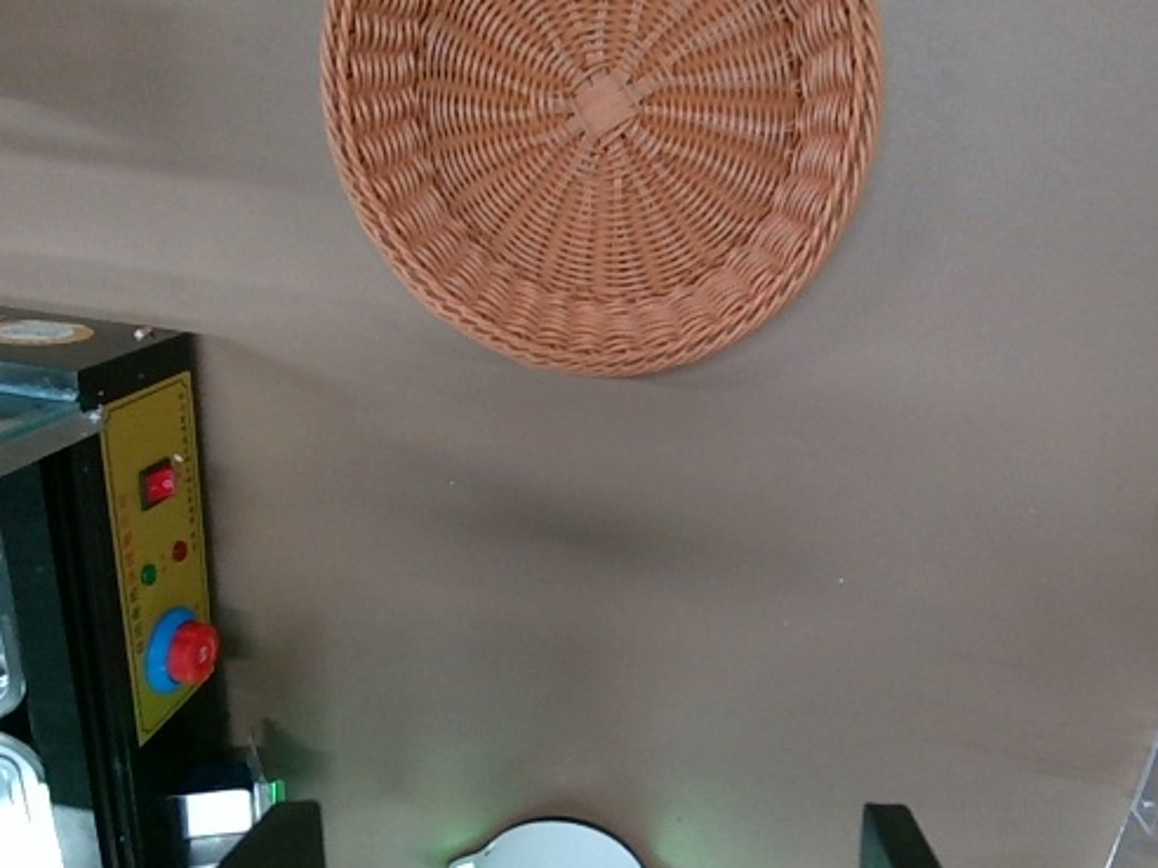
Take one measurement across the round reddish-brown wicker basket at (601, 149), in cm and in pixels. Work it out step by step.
Real size: about 28.5 cm
Edge pixels: (337, 162), (869, 162)
Apparent size = 869 - 337 = 532 px
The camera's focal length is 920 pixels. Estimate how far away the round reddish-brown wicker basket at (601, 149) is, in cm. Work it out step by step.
Depth = focal length * real size / apparent size = 920 * 28.5 / 532 = 49.3 cm
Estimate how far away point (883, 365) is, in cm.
57.1
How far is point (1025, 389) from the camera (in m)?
0.571
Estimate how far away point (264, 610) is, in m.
0.670
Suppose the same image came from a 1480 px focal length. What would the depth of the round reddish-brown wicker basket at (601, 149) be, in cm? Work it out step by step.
Depth = focal length * real size / apparent size = 1480 * 28.5 / 532 = 79.3 cm
